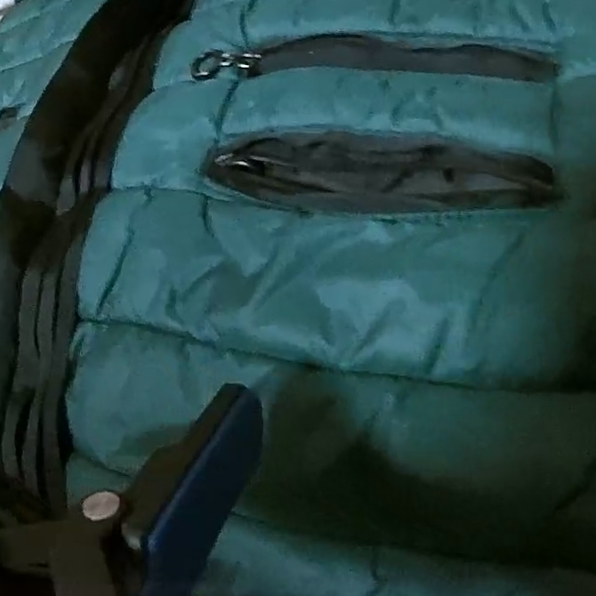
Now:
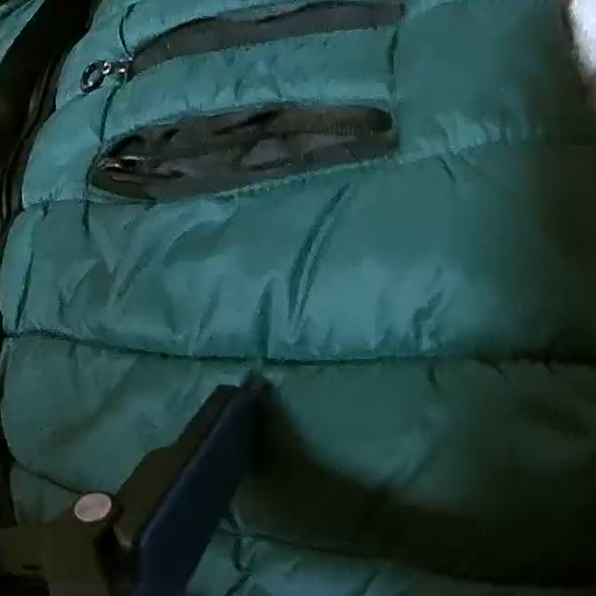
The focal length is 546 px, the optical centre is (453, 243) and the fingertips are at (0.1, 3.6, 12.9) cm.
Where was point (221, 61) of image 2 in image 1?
[374, 83]
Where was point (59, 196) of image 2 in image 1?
[165, 183]
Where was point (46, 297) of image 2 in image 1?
[151, 287]
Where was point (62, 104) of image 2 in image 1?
[163, 86]
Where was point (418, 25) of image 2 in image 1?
[576, 89]
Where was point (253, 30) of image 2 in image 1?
[405, 58]
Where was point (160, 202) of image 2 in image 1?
[314, 213]
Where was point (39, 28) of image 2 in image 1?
out of view
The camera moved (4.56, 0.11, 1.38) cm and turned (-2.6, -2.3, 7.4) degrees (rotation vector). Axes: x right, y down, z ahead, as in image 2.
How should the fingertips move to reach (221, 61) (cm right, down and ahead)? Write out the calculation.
Match in image 1: (374, 83)
Lens distortion: too large to triangulate
Depth by eye ≈ 15.0 cm
Right of the camera ≈ -7.1 cm
Down from the camera ≈ -5.6 cm
Offset = (right, down, depth) - fingertips = (-7.1, -5.6, 15.0) - (0.1, 3.6, 12.9) = (-7.2, -9.2, 2.1) cm
Would the fingertips close on that exact spot? no
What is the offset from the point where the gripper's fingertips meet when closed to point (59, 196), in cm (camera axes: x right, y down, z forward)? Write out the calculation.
Match in image 1: (165, 183)
Lens distortion: too large to triangulate
Depth by eye ≈ 15.5 cm
Right of the camera ≈ -13.9 cm
Down from the camera ≈ -1.7 cm
Offset = (right, down, depth) - fingertips = (-13.9, -1.7, 15.5) - (0.1, 3.6, 12.9) = (-14.0, -5.3, 2.6) cm
Would the fingertips close on that exact spot? no
